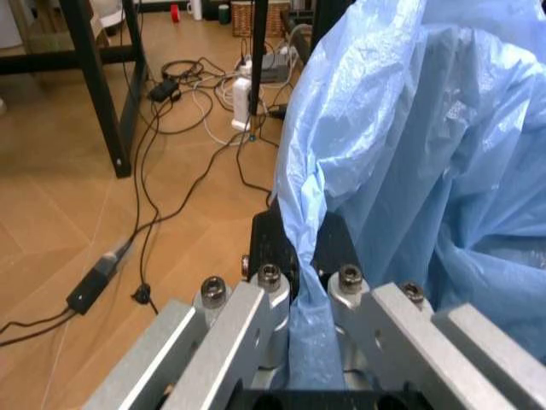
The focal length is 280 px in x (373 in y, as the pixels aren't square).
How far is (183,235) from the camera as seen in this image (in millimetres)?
916

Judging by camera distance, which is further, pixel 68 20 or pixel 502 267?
pixel 68 20

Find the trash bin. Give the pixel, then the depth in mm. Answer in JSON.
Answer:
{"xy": [426, 154], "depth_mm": 143}

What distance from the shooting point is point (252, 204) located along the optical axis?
3.297ft

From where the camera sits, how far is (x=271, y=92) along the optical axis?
1.511 meters

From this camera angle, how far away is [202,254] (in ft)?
2.854

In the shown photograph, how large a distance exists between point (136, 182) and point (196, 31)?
1.359 metres

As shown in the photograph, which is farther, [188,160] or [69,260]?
[188,160]

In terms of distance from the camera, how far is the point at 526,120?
0.443 feet

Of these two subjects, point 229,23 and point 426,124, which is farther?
point 229,23

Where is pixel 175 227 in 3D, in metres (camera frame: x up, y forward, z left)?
(-0.055, 0.935, 0.326)

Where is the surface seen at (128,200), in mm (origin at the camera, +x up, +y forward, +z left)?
(16, 1011, 526)

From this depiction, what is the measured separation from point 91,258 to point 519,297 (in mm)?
999

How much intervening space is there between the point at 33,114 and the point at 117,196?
753mm

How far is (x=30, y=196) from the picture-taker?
3.347 ft

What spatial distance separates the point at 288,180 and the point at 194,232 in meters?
0.870

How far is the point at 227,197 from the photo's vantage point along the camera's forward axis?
3.359 feet

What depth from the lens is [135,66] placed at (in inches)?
58.38
